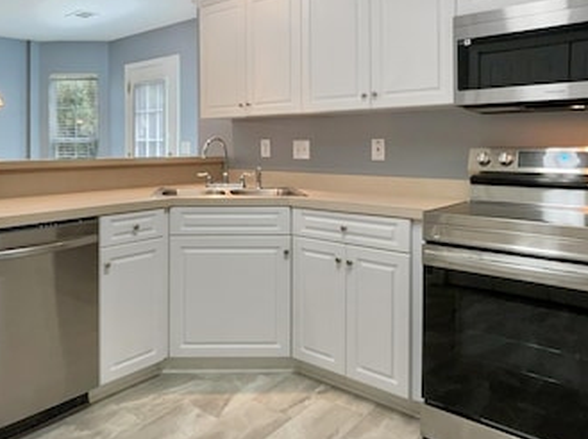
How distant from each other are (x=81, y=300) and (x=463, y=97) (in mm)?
1892

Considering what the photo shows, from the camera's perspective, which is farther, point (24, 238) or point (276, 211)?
point (276, 211)

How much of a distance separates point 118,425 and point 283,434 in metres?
0.70

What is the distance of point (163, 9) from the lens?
4874mm

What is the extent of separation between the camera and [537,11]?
7.47ft

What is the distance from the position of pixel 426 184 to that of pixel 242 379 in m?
1.39

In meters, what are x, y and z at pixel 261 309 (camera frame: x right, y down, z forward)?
(-0.18, 0.46, 2.77)

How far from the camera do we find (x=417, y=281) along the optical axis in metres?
2.36

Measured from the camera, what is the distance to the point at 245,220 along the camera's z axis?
2.71 meters

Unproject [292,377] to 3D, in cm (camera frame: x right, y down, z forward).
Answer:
(-3, 80, 280)

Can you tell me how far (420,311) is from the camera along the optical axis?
237cm

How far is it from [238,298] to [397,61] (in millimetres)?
1411

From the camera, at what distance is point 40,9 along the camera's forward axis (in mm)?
4680

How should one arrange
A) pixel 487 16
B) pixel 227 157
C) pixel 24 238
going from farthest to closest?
pixel 227 157, pixel 487 16, pixel 24 238

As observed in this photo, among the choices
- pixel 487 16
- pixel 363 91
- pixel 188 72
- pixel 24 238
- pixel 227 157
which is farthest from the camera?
pixel 188 72

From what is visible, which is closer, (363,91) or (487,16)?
(487,16)

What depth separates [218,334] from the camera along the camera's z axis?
2766 mm

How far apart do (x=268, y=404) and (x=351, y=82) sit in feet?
5.42

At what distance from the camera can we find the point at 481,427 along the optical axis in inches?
84.0

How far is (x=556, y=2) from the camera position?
2.24 meters

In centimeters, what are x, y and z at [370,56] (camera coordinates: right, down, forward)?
(37, -83, 277)

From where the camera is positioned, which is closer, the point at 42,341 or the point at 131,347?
the point at 42,341

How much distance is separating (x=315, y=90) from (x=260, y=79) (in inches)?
15.9
